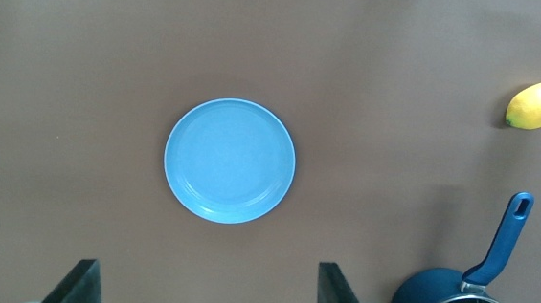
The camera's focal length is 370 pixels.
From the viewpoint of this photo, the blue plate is 57.9 cm away.
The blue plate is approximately 19.9 cm in width.
